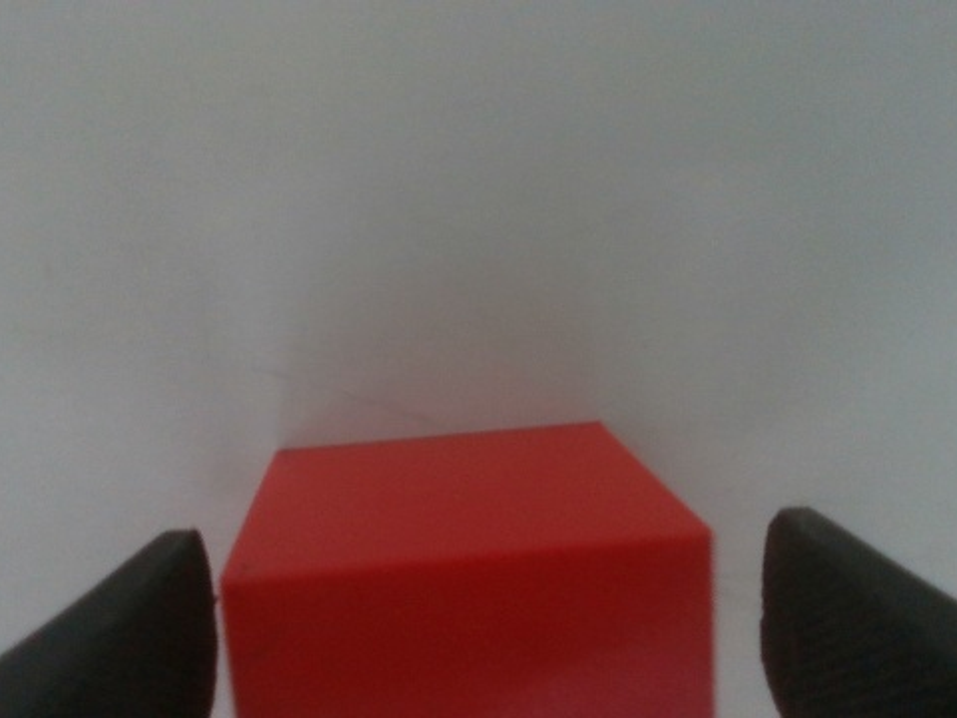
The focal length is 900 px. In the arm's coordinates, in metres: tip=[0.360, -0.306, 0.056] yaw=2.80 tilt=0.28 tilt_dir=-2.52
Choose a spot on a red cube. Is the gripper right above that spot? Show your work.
Red cube: pixel (467, 579)
Going straight down, the gripper lands at: (498, 594)
Error right in the image ≈ -0.007 m
Error up in the image ≈ 0.010 m
Image right, in the arm's axes = (cos(yaw), sin(yaw)) = (cos(2.80), sin(2.80)) = (-0.942, 0.335)
Image up, in the arm's axes = (-sin(yaw), cos(yaw)) = (-0.335, -0.942)
Move = error right × image right + error up × image up = -0.007 × (-0.942, 0.335) + 0.010 × (-0.335, -0.942) = (0.003, -0.012) m
New position = tip + move = (0.360, -0.306) + (0.003, -0.012) = (0.363, -0.318) m
Distance to move = √(0.003² + (-0.012)²) = 0.012 m
Lined up (within 0.02 m)? 0.012 < 0.02, so yes
